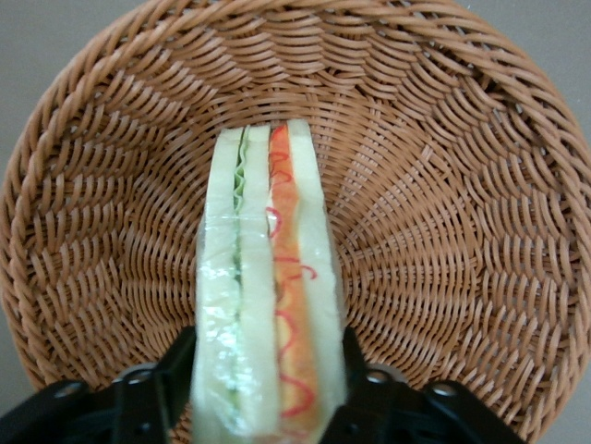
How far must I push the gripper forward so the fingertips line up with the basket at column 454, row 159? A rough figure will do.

5 centimetres

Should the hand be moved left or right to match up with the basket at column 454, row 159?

Right

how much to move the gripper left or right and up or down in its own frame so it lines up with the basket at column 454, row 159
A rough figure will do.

10 centimetres to the right; 8 centimetres up

